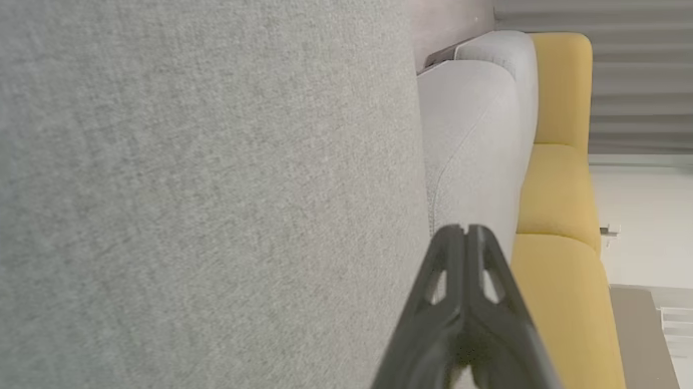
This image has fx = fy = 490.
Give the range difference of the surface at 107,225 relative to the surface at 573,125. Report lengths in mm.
-2464 mm.

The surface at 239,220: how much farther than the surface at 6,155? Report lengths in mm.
61 mm.

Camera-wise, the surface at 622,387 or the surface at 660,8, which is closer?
The surface at 622,387.

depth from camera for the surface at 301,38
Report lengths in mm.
207 mm.

